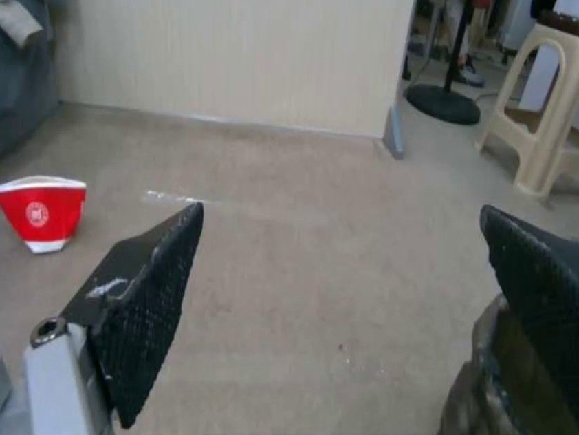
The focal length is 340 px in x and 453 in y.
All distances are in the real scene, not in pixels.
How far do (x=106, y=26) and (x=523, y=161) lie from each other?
1459 mm

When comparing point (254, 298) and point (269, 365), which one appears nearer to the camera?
point (269, 365)

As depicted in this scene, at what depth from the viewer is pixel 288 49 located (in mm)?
1158

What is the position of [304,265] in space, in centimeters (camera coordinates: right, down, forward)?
(3.6, 8.2, 76.9)

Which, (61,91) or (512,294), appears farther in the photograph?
(61,91)

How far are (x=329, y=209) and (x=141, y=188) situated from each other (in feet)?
1.626

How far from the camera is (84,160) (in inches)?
36.93

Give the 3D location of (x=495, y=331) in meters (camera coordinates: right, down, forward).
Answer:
(0.216, 0.090, 0.344)

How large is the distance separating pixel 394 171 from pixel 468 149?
1.585 ft

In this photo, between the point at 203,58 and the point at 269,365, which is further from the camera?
the point at 203,58

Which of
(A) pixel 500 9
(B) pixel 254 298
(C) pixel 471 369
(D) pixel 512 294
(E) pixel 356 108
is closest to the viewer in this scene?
(D) pixel 512 294

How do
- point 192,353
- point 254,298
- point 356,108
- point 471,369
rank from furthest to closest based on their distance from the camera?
point 356,108 > point 254,298 > point 192,353 > point 471,369

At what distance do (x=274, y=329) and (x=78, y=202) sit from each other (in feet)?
1.446

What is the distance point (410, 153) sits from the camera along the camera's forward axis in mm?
1282

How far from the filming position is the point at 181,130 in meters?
1.137

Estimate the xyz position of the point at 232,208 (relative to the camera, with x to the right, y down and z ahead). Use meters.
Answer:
(-0.146, -0.018, 0.882)

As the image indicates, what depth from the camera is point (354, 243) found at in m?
0.854

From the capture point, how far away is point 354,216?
93.2 cm

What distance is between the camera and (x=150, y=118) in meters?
1.169

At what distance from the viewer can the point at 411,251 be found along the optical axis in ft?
2.831

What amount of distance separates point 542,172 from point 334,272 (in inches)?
35.34

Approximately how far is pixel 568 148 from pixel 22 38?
170.4 centimetres

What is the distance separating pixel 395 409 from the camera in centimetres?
55.8
